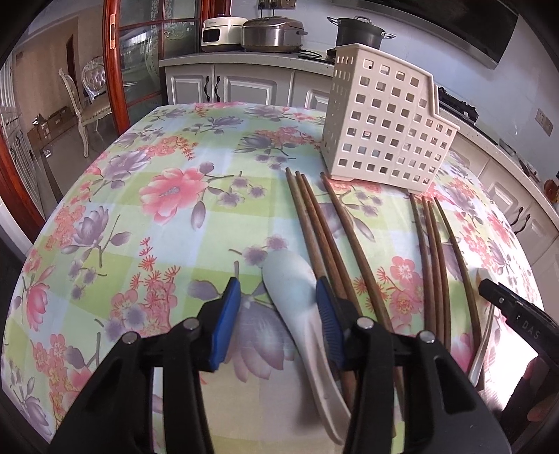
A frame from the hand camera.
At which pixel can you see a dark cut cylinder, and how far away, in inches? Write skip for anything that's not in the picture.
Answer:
skip
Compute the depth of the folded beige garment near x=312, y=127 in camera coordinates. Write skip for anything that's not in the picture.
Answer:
skip
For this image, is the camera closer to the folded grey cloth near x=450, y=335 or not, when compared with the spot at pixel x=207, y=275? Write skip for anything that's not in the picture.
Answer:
skip
